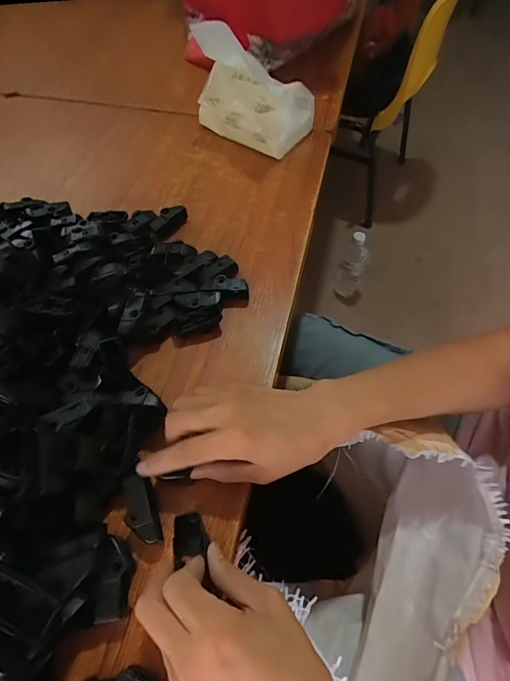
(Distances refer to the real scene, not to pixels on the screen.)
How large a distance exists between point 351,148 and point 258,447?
1102mm

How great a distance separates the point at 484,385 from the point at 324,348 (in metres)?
0.226

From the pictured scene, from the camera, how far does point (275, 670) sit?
0.185 metres

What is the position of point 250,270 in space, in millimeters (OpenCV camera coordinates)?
(-5, -74, 393)

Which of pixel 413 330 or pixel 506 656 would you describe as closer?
pixel 506 656

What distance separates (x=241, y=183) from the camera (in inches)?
17.72

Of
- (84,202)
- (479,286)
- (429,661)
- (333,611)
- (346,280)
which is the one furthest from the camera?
(479,286)

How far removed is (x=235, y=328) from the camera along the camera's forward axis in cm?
36.1

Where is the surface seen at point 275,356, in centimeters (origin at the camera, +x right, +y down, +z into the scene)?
(1.9, 1.5, 34.3)

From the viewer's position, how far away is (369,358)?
1.633 feet

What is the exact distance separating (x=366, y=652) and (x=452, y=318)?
3.993 ft

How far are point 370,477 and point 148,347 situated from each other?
334 mm

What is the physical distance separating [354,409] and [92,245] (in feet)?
0.947

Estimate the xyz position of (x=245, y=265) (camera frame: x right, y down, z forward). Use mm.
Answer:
(-10, -79, 395)

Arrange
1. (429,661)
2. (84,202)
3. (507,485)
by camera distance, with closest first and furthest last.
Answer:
(429,661)
(507,485)
(84,202)

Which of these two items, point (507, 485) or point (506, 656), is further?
point (507, 485)

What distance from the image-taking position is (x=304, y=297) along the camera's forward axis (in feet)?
4.171

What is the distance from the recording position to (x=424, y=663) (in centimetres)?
27.2

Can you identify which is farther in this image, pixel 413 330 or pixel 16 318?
pixel 413 330

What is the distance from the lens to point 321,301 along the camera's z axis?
1304 mm

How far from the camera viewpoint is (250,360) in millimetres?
342

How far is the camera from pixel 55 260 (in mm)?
362

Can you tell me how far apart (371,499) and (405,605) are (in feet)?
0.657
